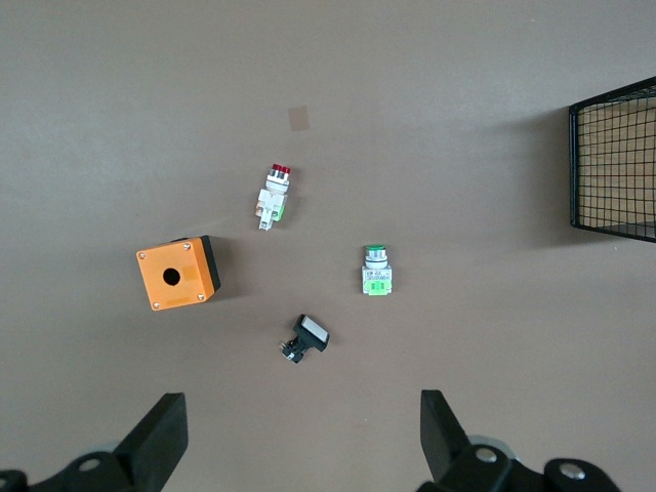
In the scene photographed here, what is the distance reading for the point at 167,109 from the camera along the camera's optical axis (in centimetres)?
50.8

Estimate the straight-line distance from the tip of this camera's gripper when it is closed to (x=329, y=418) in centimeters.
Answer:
46.0

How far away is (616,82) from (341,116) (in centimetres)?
34.6

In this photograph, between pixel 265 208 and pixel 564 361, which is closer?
pixel 265 208

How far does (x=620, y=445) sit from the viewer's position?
584mm

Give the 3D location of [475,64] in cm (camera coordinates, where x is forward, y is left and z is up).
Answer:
(49.2, -17.9, 23.3)

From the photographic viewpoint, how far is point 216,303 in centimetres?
55.5

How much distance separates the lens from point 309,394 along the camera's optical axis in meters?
0.578

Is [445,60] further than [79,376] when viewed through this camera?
No

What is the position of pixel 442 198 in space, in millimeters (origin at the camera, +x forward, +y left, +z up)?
(523, -146, 69)

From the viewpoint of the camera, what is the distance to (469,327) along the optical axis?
55.5cm

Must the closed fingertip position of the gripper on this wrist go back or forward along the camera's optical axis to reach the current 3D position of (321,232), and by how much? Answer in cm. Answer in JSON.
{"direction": "forward", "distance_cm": 37.0}

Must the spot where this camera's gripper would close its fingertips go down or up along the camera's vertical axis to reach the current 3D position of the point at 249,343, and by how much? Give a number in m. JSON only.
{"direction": "down", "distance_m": 0.071}

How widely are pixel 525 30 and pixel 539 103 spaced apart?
89mm

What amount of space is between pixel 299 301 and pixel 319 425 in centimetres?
19.4

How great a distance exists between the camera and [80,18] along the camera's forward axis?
1.610ft

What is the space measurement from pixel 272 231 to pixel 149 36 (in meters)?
0.287

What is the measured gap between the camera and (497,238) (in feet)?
1.744

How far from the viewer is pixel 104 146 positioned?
0.518 meters

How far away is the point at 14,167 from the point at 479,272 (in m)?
0.639

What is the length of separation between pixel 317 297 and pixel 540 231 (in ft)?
1.030

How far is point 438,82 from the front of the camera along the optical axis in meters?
0.497

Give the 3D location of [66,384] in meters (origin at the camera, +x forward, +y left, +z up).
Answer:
(0.581, 0.391, -0.199)

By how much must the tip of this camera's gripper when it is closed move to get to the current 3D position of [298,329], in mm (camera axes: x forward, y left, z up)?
(361, 33, -42)

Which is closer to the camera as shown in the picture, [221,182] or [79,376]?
[221,182]
